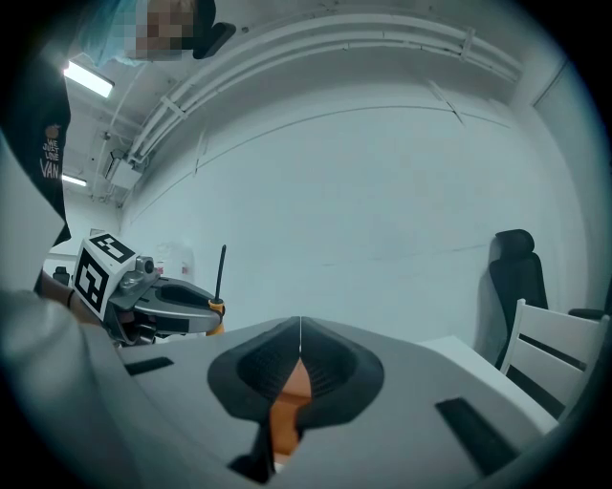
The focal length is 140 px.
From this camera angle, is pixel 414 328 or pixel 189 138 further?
pixel 189 138

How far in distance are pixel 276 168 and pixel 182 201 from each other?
44.12 inches

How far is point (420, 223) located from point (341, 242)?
432 millimetres

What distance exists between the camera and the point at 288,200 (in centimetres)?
84.8

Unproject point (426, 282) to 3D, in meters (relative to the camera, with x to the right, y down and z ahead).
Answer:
(0.611, 0.191, 0.597)

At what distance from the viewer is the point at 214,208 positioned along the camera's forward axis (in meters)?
1.02

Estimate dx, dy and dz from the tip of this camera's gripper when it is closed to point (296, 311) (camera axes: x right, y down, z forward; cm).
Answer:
(-4.0, 32.2, 65.5)

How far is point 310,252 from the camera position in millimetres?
778

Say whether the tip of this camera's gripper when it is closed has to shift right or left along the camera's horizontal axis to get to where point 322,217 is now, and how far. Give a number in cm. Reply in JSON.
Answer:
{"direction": "right", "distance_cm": 10.2}

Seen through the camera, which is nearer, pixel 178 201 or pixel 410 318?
pixel 410 318

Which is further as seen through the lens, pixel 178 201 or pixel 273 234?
pixel 178 201

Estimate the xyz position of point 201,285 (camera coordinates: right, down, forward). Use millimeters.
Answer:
(-830, 323, 988)

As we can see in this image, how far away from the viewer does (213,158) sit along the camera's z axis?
1124 millimetres

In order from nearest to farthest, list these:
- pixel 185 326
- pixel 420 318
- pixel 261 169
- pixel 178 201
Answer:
pixel 185 326 < pixel 420 318 < pixel 261 169 < pixel 178 201

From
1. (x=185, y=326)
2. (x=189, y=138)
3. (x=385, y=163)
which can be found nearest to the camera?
(x=185, y=326)

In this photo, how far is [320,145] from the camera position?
833mm

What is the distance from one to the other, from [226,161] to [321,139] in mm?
823

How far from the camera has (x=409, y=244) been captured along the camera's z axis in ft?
2.10

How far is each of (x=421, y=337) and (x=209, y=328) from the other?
926 mm

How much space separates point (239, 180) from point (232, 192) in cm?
10.7

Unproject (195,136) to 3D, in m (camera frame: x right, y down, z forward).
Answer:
(-1.424, -1.412, 1.338)

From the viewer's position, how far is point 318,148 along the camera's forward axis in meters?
0.83

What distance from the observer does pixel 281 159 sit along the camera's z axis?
0.90 metres

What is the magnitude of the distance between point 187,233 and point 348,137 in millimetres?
1501

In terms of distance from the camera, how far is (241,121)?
1.10m

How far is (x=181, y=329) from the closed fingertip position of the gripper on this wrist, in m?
0.14

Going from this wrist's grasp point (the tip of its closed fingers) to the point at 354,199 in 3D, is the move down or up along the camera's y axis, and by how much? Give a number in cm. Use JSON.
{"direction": "up", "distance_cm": 30.1}
